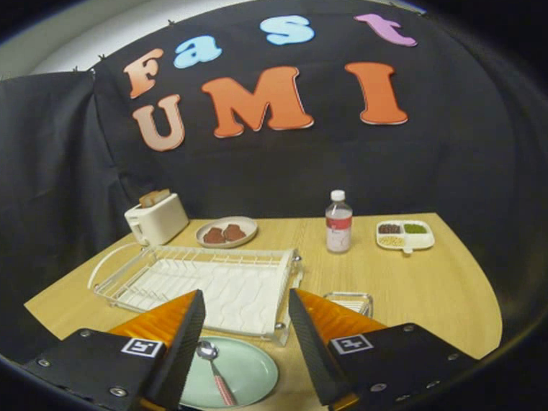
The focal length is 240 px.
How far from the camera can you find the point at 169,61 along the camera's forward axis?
682mm

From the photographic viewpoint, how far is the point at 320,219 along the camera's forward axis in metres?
0.717

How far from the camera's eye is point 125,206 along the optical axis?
101.9 centimetres

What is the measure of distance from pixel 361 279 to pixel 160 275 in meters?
0.481

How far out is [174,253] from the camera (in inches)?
24.88

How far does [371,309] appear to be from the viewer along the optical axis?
367 millimetres

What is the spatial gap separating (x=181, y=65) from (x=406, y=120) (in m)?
0.792

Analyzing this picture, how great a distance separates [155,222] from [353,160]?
0.637 metres

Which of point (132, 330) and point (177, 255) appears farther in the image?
point (177, 255)

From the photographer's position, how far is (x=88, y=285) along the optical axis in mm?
487

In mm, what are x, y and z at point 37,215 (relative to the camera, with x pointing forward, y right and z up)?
(648, -1041, -40)

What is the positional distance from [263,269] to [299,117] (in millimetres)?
502

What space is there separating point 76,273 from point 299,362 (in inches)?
29.51

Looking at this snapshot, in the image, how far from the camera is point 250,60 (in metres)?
0.626

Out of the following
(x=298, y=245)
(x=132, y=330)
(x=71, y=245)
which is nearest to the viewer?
(x=132, y=330)

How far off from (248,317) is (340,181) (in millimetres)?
517

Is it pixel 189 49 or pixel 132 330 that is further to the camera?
pixel 189 49

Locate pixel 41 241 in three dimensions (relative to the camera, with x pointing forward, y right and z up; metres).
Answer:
(0.665, -1.042, -0.181)

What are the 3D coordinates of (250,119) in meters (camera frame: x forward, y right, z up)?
(0.707, -0.068, 0.318)

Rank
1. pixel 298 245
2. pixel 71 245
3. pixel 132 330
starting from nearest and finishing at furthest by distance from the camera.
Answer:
pixel 132 330
pixel 298 245
pixel 71 245

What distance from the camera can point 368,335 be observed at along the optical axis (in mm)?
76

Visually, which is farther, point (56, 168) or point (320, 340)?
point (56, 168)

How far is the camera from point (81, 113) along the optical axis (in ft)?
2.597
